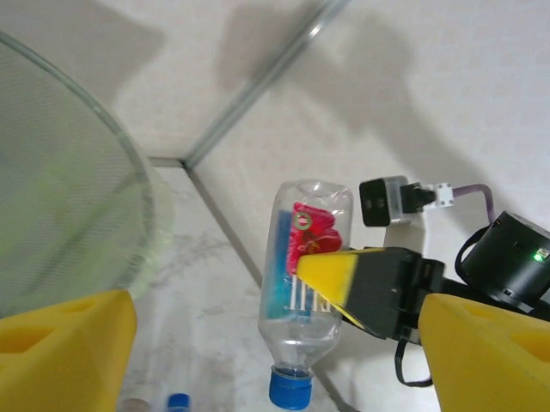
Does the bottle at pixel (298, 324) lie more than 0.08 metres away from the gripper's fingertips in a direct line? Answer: Yes.
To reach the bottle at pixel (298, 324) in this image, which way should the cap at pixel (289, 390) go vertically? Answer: up
